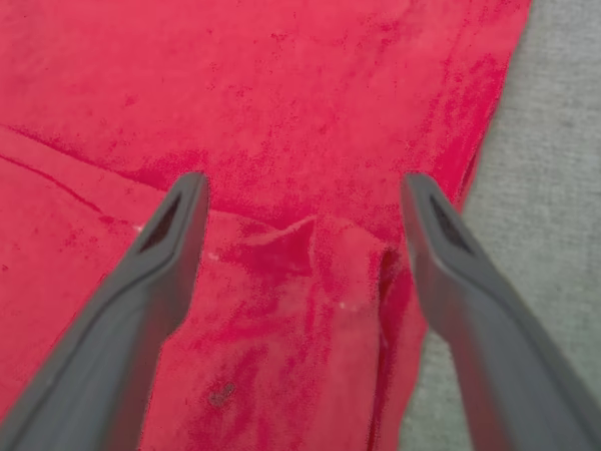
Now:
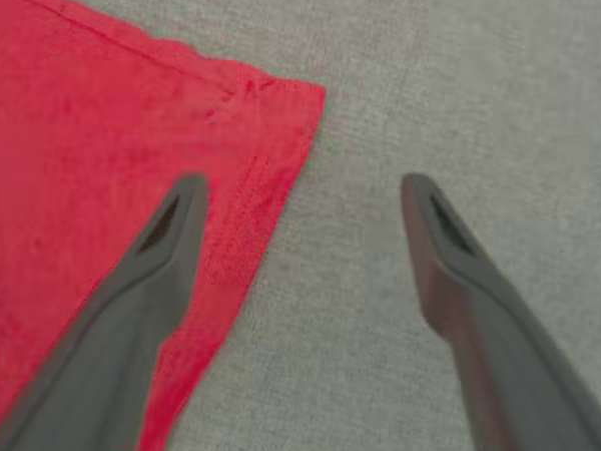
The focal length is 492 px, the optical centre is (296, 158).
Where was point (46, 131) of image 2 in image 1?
[251, 33]
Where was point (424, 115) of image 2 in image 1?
out of view
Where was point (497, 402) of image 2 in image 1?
on the gripper
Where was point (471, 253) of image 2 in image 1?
on the gripper
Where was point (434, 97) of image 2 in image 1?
out of view
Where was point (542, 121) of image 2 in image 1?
out of view
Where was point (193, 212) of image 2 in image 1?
on the gripper
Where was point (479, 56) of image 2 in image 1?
out of view
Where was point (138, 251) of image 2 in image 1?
on the gripper
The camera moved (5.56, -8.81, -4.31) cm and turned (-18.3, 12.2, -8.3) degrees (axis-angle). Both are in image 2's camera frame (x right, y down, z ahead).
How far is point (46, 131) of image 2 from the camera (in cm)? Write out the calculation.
In image 1: (251, 33)
Lens distortion: small
Corrected for the turn = (251, 33) rotated by (18.3, -12.2, 8.3) degrees = (161, -182)
Shift in y = -182 - 131 = -313 px
Pixels from centre = -182 - 158 = -340 px
Depth = (focal length × move down - pixels from centre × move ahead) / shift = (492 × (-8.81) - (-340) × (-4.31)) / (-313) = (-4334.52 - 1465.4) / (-313) = -5799.92 / (-313) = 18.5 cm
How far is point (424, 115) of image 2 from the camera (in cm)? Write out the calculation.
In image 1: out of view, so can't triangulate
Depth by eye ≈ 20.2 cm
